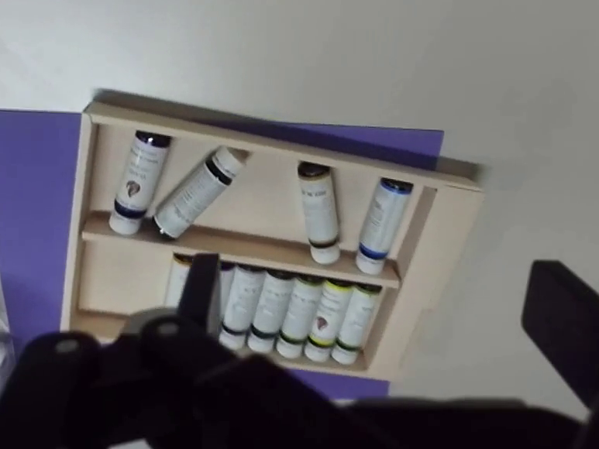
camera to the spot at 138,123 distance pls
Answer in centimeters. about 35.9 centimeters
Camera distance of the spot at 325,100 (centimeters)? about 40.1 centimeters
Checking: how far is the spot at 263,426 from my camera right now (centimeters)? about 8.3 centimeters
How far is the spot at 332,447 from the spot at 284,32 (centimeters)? about 33.8 centimeters
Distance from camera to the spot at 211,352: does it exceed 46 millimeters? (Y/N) Y
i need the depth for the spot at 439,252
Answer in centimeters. about 44.5 centimeters
